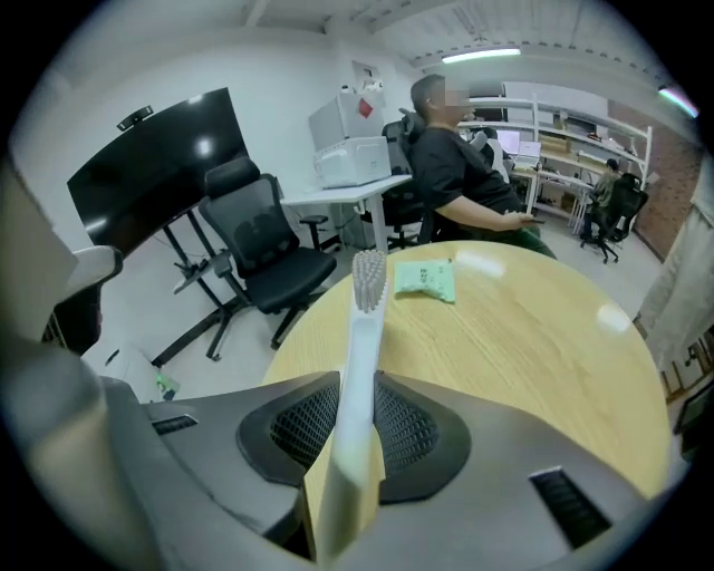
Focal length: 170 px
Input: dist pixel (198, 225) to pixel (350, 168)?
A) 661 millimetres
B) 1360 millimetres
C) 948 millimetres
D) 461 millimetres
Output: B) 1360 millimetres
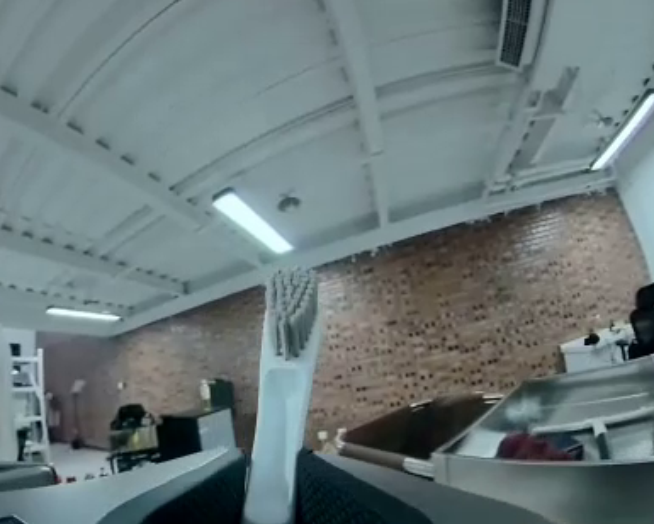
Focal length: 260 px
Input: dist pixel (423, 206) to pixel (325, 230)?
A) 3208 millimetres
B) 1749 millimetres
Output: B) 1749 millimetres
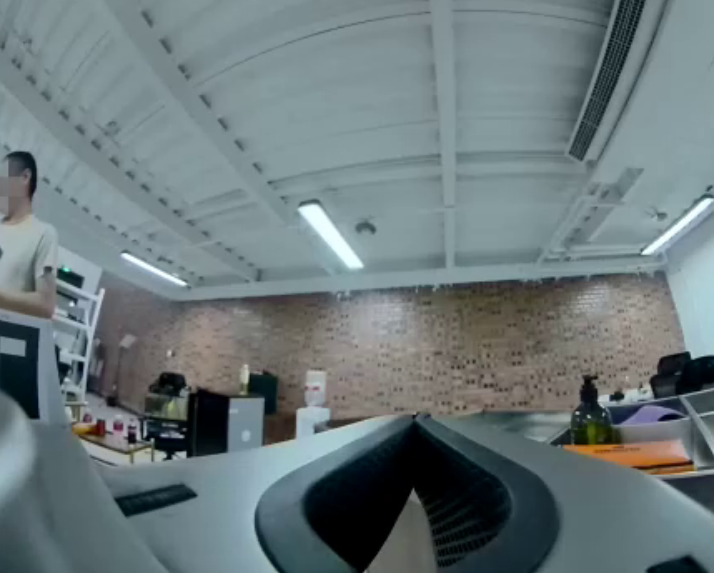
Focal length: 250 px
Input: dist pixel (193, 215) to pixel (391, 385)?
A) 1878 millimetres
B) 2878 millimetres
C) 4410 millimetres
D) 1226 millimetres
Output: C) 4410 millimetres
